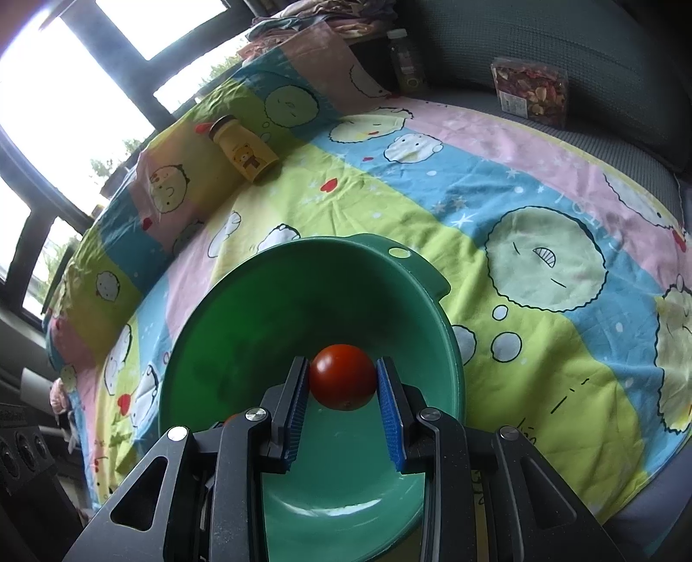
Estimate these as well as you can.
Find out if the point at (379, 259) is farther than 300 millimetres from the camera
=> no
how much farther is the point at (366, 136) compared to the point at (325, 503)
=> 229 millimetres
How far into the scene is the point at (172, 381), counting from the camera?
=> 168 millimetres
depth of the point at (299, 146)
=> 436 millimetres
